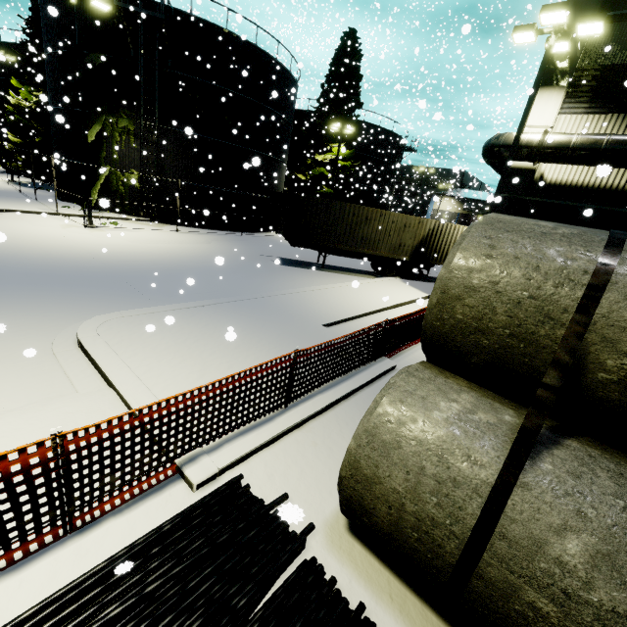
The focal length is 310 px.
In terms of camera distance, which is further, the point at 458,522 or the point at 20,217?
the point at 20,217

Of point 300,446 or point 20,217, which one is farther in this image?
point 20,217

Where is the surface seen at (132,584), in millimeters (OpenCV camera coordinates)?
(-1577, 2363, 2734)

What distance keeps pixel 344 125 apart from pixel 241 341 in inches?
1081

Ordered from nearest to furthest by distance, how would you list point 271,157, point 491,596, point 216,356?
1. point 491,596
2. point 216,356
3. point 271,157

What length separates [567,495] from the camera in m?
2.35

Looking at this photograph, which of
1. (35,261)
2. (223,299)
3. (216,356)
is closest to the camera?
(216,356)

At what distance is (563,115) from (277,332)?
43.9ft

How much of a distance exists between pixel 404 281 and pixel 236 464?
1516 centimetres

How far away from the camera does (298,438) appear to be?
4875 millimetres

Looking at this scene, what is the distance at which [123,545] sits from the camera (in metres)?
3.09

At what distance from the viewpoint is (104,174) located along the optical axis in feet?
66.8

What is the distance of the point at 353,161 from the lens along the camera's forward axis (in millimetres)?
31312

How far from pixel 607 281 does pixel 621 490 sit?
1608 mm

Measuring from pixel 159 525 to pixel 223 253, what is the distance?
15311 millimetres

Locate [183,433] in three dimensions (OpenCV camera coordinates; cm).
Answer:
(-156, 144, 376)

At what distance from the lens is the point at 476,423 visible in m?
2.86

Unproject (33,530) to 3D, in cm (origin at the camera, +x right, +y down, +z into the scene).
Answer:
(-274, 212, 307)

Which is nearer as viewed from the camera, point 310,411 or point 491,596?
point 491,596

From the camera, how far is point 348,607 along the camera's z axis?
9.27ft

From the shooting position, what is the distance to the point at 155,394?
502cm

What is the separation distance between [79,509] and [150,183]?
22534mm

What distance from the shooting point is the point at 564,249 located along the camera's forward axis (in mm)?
2906
